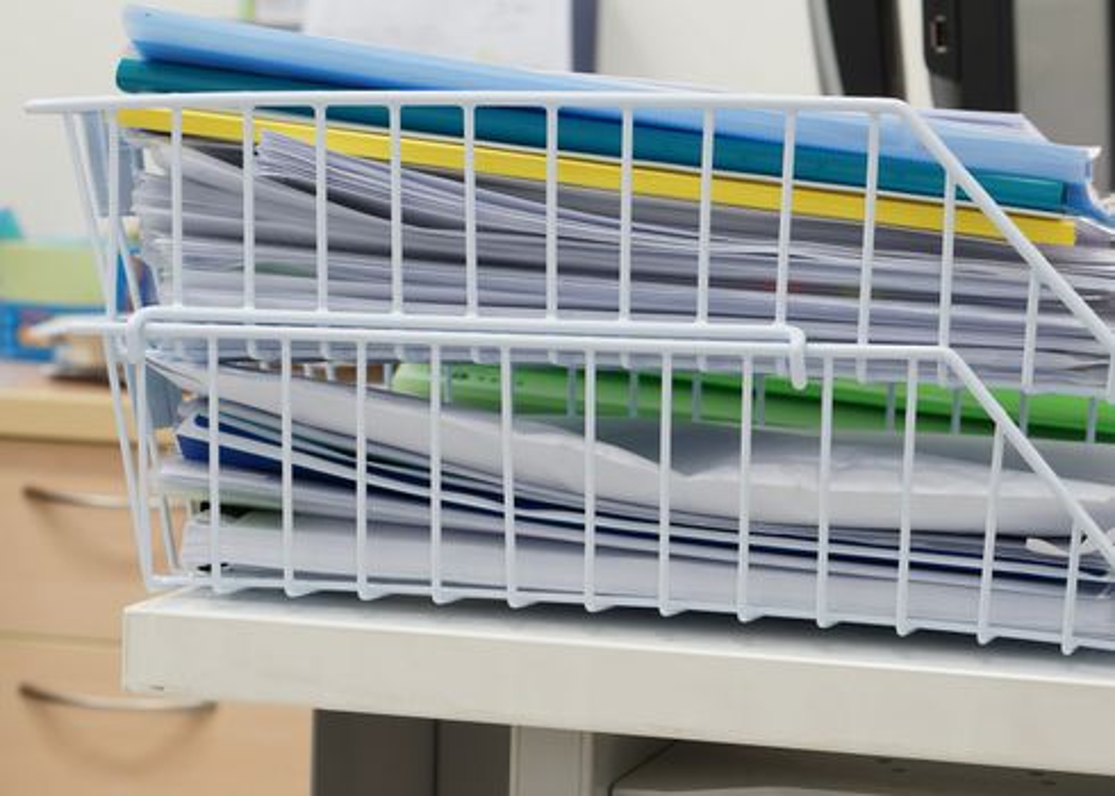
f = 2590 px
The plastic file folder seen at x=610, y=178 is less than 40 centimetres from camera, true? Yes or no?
no
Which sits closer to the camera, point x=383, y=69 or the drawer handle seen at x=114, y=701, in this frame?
point x=383, y=69
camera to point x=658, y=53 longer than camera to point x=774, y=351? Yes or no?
yes
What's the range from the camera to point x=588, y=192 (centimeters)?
71.1 centimetres
